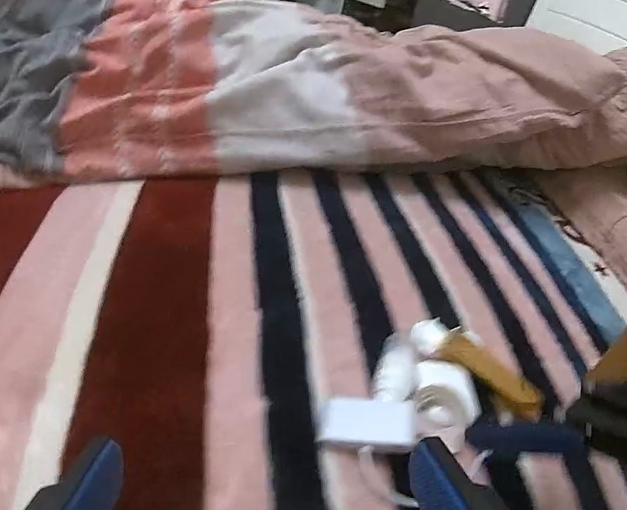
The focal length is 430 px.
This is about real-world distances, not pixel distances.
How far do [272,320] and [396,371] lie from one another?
0.089 meters

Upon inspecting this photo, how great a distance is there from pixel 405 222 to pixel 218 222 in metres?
0.198

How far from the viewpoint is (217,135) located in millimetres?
412

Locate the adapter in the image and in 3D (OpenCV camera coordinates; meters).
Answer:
(367,423), at (0.031, 0.090, 0.219)

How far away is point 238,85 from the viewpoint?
413 millimetres

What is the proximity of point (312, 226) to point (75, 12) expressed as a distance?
405mm

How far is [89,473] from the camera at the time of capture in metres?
0.080

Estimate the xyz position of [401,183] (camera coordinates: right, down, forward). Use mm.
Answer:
(111, -91, 529)

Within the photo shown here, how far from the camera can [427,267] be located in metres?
0.386

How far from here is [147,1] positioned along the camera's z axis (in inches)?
18.06

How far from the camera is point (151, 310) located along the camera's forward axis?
10.38 inches

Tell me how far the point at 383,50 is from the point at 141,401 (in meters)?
0.466

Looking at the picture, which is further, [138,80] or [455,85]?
[455,85]

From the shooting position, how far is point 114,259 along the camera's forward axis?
0.294m

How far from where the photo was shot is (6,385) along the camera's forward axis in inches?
7.41

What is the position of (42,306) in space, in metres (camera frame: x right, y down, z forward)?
(-0.177, 0.028, 0.240)

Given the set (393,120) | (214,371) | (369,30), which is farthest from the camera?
(369,30)

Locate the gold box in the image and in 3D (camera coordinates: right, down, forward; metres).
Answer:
[496,371], at (0.126, 0.074, 0.266)

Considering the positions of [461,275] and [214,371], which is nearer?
[214,371]
